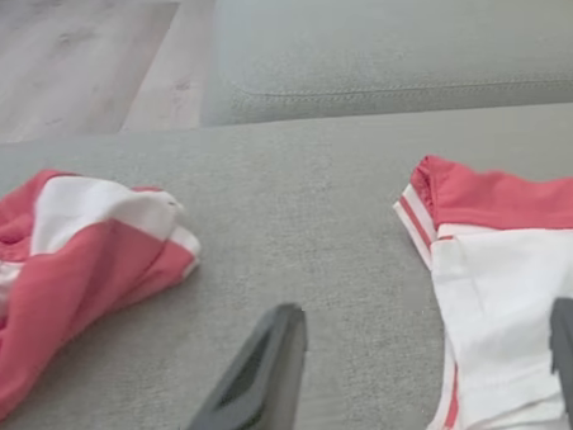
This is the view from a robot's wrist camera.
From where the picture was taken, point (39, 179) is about 29 centimetres away.
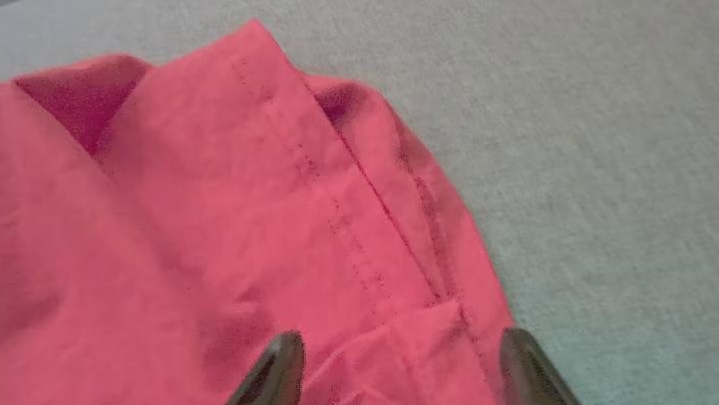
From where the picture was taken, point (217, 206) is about 17 centimetres away.
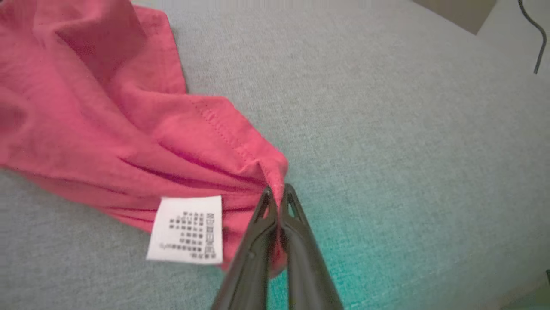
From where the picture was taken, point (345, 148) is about 14 centimetres away.
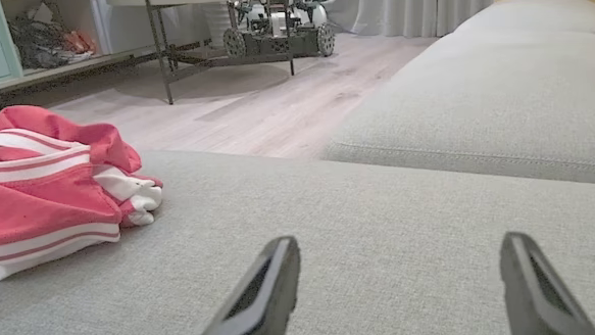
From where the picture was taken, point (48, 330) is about 35 centimetres away.
